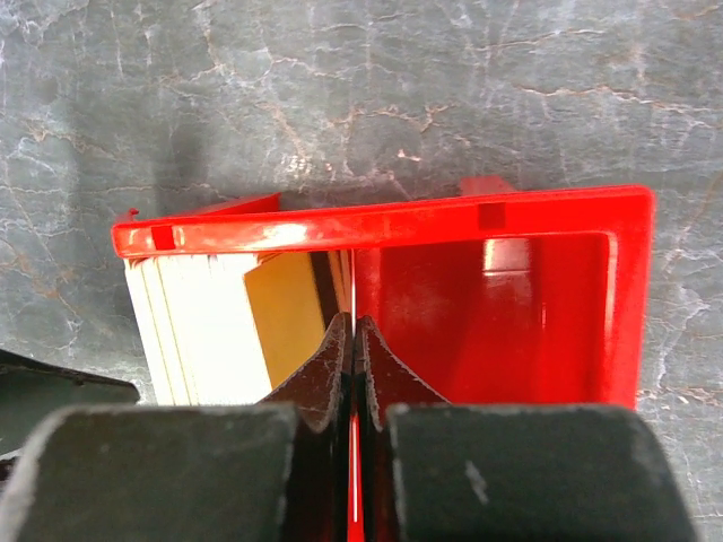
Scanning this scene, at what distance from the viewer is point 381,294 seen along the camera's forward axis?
0.20 metres

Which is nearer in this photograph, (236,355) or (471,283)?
(236,355)

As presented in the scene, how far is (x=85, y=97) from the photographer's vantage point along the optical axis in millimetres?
203

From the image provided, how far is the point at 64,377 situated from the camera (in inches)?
7.56

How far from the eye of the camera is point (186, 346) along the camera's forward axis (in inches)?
6.41

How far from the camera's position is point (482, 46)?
0.17 meters

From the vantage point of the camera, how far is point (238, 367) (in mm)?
160

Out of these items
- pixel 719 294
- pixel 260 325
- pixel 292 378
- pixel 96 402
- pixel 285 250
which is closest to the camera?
pixel 292 378

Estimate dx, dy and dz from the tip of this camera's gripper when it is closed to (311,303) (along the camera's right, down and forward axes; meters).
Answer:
(-0.016, -0.006, 0.018)

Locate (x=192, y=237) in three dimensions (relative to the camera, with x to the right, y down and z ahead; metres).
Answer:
(-0.047, -0.010, 0.125)

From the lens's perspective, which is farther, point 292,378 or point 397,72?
point 397,72

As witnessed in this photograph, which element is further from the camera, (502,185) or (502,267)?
(502,267)

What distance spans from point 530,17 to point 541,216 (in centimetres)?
10.3

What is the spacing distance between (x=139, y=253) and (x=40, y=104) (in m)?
0.14

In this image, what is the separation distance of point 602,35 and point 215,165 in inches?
6.38

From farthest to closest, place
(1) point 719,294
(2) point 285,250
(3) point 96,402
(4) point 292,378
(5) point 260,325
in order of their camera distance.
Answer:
(3) point 96,402 → (1) point 719,294 → (5) point 260,325 → (2) point 285,250 → (4) point 292,378

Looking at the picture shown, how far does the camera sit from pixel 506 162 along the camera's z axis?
174mm

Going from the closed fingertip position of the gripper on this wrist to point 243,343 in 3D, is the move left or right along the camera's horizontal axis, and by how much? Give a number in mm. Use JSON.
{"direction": "left", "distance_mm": 39}

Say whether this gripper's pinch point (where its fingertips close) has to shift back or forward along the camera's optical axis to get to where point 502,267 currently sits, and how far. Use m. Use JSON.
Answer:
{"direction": "forward", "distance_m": 0.033}

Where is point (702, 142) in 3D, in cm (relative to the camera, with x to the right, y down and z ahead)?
(12.4, -4.7, 15.9)

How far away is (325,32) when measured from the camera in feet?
0.57

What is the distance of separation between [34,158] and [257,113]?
0.399ft

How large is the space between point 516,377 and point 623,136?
105mm

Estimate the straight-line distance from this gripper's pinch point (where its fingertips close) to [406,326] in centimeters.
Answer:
5.2

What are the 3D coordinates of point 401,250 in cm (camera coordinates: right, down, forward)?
(1.8, -1.0, 18.8)

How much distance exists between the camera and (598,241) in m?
0.11

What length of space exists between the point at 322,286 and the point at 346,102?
0.08 meters
